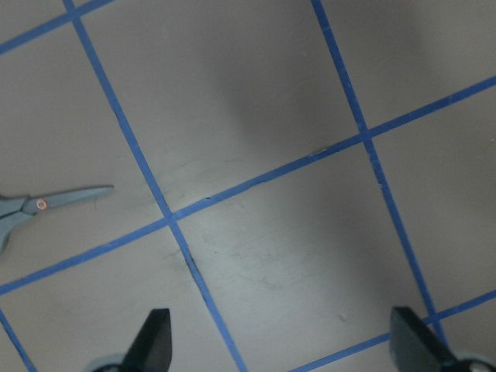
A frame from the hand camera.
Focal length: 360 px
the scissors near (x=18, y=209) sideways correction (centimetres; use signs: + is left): 27.4
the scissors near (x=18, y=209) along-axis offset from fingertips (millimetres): 244
